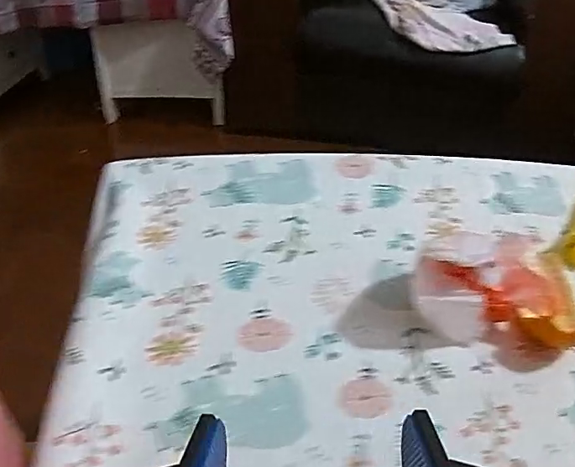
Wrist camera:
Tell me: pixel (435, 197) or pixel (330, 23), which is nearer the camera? Pixel (435, 197)
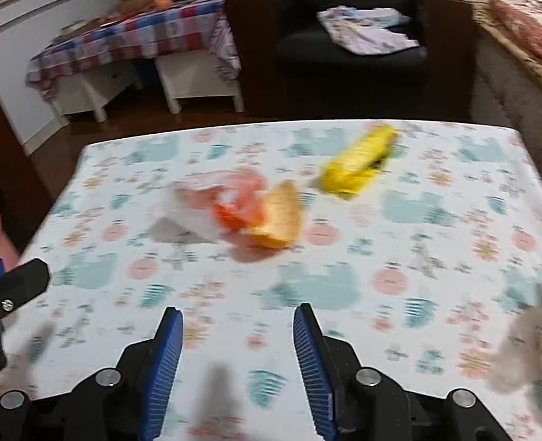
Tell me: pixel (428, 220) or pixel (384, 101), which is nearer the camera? Pixel (428, 220)
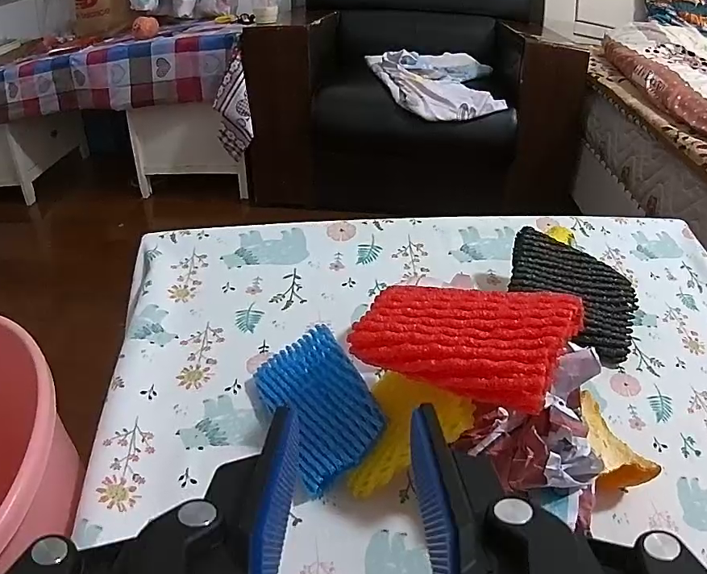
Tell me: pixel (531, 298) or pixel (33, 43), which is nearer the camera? Pixel (531, 298)
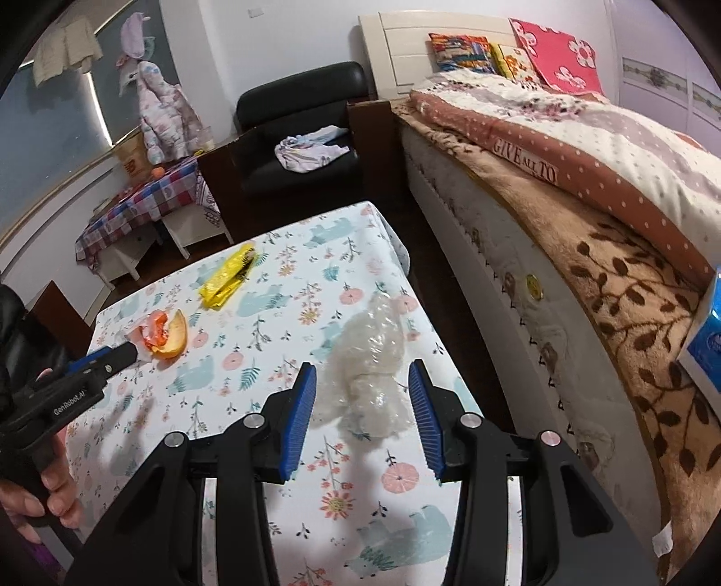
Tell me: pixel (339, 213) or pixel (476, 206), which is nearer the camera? Pixel (339, 213)
